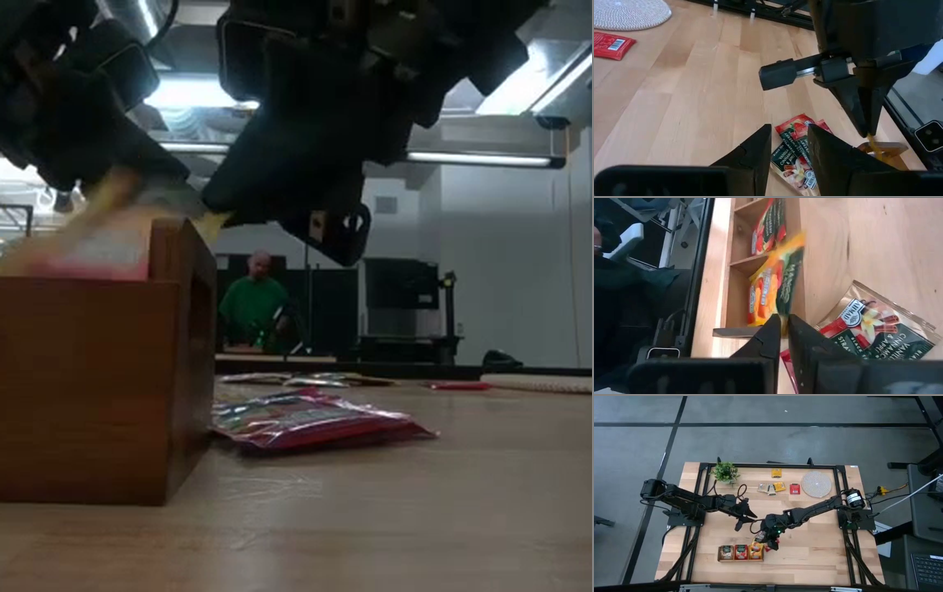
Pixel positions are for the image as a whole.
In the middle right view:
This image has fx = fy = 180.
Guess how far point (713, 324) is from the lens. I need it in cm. Approx. 26.5 centimetres
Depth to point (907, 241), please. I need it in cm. Approx. 16.4 centimetres
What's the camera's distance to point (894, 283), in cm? Approx. 16.1 centimetres
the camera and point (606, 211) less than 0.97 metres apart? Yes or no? No
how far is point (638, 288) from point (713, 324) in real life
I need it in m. Approx. 0.558 metres
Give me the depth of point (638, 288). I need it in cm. Approx. 65.1 centimetres
